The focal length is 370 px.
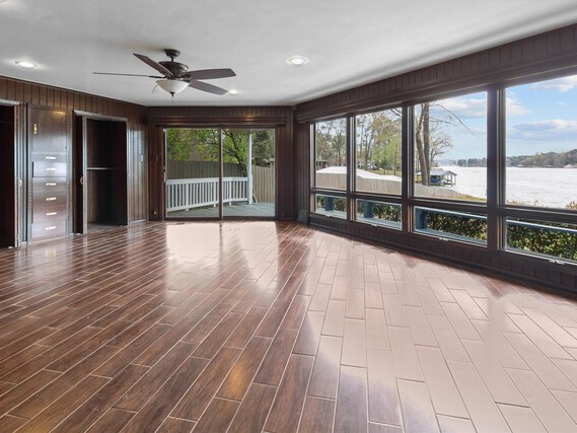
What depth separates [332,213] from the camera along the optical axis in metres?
7.26

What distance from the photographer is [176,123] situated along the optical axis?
26.2 ft

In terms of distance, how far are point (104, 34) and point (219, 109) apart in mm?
4191

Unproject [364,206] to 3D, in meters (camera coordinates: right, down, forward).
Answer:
(1.33, -0.18, 6.50)

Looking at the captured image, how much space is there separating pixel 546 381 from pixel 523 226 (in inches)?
102

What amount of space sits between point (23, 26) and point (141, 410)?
150 inches

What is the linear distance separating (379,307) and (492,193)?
2216 millimetres

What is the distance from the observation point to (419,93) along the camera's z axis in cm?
509

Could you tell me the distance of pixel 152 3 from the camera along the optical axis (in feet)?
10.1

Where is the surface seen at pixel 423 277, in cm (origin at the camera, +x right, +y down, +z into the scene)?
(145, 66, 403)

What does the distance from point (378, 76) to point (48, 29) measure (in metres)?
4.14

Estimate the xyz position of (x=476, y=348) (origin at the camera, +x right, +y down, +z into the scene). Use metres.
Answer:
(1.19, 0.83, 2.37)

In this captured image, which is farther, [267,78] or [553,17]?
[267,78]

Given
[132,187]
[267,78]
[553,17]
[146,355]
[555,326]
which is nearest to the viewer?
[146,355]

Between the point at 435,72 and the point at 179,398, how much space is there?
476 centimetres

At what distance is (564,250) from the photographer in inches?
153

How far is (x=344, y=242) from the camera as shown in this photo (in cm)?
596

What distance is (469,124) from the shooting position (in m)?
4.66

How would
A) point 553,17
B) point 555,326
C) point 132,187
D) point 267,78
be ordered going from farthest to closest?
point 132,187 > point 267,78 > point 553,17 > point 555,326

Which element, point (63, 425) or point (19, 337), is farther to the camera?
point (19, 337)

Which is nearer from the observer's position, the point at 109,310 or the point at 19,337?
the point at 19,337

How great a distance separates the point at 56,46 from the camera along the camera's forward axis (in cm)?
414

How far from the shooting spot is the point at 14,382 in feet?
6.34
